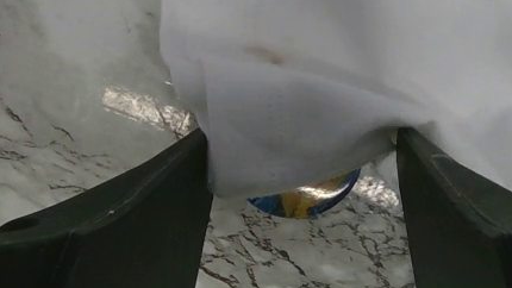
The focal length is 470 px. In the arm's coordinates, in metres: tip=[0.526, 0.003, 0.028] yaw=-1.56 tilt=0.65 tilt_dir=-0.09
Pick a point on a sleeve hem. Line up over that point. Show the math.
Sleeve hem: at (300, 111)
Going straight down, the gripper lands at: (305, 135)
Error right in the picture ≈ -0.001 m
Error up in the picture ≈ 0.008 m
Picture right, in the arm's axes = (cos(yaw), sin(yaw)) = (cos(-1.56), sin(-1.56)) = (0.011, -1.000)
Picture up, in the arm's axes = (-sin(yaw), cos(yaw)) = (1.000, 0.011)
Move = error right * picture right + error up * picture up = -0.001 * (0.011, -1.000) + 0.008 * (1.000, 0.011) = (0.008, 0.001) m
New position = tip + move = (0.526, 0.003) + (0.008, 0.001) = (0.534, 0.004) m
Distance to move = sqrt(0.008^2 + 0.001^2) = 0.008 m
Already lined up (within 0.02 m)? 0.008 < 0.02, so yes
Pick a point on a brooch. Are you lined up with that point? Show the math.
Brooch: at (305, 199)
Going straight down, the gripper lands at: (305, 135)
Error right in the picture ≈ 0.000 m
Error up in the picture ≈ -0.024 m
Picture right, in the arm's axes = (cos(yaw), sin(yaw)) = (cos(-1.56), sin(-1.56)) = (0.011, -1.000)
Picture up, in the arm's axes = (-sin(yaw), cos(yaw)) = (1.000, 0.011)
Move = error right * picture right + error up * picture up = 0.000 * (0.011, -1.000) + (-0.024) * (1.000, 0.011) = (-0.024, 0.000) m
New position = tip + move = (0.526, 0.003) + (-0.024, 0.000) = (0.502, 0.003) m
Distance to move = sqrt((-0.024)^2 + 0.000^2) = 0.024 m
Lined up (within 0.02 m)? 0.024 >= 0.02, so no
